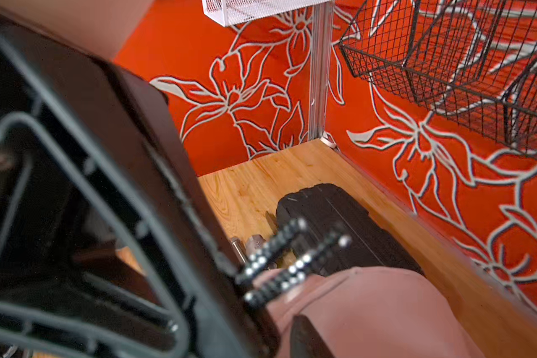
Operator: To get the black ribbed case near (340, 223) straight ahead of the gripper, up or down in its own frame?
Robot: down
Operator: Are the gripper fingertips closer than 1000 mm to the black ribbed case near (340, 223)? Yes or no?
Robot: yes
